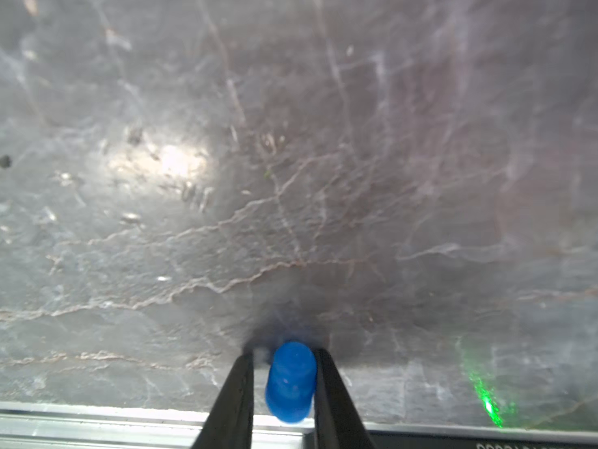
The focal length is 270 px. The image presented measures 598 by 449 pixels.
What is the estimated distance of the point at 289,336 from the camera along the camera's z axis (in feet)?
0.297

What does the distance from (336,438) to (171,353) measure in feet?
0.209

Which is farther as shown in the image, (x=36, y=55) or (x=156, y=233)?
(x=156, y=233)

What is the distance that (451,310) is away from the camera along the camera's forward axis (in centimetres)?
8.4

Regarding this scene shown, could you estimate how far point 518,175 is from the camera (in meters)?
0.061

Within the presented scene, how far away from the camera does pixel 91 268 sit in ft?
0.242

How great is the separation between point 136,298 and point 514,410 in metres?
0.161

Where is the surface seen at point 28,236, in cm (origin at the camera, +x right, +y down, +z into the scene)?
(-7.3, 0.3, 6.8)

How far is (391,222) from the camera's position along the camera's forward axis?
67 millimetres

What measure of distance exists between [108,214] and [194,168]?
0.027 m

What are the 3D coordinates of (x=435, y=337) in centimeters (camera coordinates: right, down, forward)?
(4.3, 3.4, 9.1)

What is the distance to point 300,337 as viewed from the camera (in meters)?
0.090

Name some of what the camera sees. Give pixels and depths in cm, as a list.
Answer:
- blue stopper (290, 382): 8.4 cm

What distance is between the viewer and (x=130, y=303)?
3.21 inches

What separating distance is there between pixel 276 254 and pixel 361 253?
2.2cm

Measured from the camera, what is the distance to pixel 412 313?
85mm

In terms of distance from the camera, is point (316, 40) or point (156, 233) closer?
point (316, 40)
